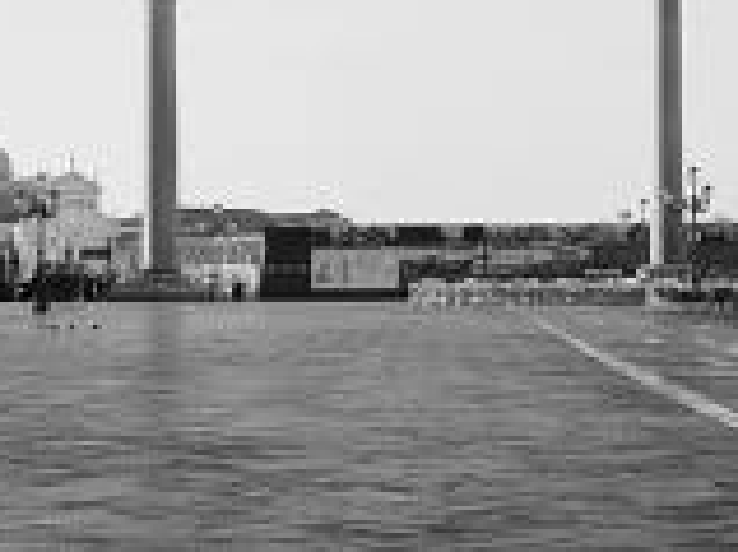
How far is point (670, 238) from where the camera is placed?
7466cm

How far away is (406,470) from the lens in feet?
38.5

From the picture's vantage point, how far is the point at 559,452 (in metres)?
12.9

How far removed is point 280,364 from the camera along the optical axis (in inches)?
1003

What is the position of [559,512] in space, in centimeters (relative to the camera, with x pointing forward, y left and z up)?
(970, -79, -99)

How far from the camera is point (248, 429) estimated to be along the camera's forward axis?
48.6 feet

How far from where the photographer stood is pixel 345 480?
11224 mm

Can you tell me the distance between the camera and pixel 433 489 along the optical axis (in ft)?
35.2

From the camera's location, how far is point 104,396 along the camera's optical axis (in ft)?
62.5

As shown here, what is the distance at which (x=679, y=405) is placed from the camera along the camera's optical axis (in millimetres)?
17188
